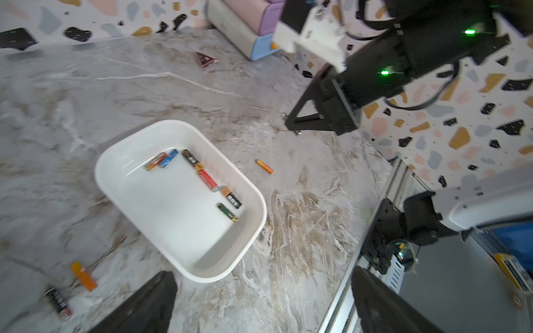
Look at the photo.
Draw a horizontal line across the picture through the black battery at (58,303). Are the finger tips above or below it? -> above
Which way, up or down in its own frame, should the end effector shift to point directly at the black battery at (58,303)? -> down
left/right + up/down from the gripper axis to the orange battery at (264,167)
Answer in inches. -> right by 0.1 in, down by 3.8 in
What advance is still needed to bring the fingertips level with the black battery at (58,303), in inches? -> 3.0 in
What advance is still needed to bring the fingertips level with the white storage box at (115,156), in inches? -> 7.9 in
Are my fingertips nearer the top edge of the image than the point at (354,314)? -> yes
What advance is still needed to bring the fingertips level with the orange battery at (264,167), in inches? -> 13.0 in
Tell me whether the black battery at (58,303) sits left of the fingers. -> yes
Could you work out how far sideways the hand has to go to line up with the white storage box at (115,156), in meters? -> left by 0.223 m
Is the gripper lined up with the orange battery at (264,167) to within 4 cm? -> no
